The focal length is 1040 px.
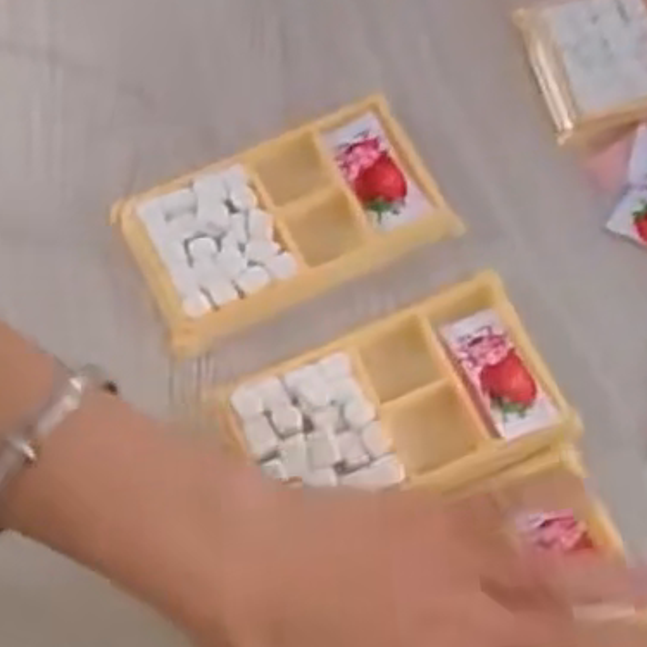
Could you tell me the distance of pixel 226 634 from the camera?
12.79 inches

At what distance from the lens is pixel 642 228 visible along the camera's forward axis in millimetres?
469

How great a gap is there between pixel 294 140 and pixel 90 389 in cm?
18.2

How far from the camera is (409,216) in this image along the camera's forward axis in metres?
0.466

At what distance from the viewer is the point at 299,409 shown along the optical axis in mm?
425

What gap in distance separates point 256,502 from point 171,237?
147mm

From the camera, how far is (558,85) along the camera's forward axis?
1.612 ft

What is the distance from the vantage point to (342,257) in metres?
0.455

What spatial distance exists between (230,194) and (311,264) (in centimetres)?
4.9

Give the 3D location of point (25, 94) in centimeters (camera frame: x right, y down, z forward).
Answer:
(-14.1, -10.9, 49.4)

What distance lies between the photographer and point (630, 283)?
1.512ft

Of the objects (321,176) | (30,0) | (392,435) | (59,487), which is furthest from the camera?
(30,0)

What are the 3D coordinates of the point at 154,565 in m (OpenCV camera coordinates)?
(-0.053, 0.075, 0.326)

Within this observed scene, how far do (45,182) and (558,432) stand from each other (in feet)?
0.823

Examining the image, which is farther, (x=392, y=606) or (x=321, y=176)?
(x=321, y=176)

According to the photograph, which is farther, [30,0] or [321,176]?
[30,0]

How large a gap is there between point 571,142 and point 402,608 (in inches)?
9.69

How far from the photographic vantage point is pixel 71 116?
488 millimetres

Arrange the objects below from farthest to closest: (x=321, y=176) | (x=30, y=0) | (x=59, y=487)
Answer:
(x=30, y=0)
(x=321, y=176)
(x=59, y=487)

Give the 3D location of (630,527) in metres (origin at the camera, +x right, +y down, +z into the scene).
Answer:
(0.126, 0.083, 0.427)

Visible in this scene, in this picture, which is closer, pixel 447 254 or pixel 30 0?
pixel 447 254

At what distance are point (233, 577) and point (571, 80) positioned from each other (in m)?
0.293

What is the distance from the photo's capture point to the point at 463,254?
1.524 ft
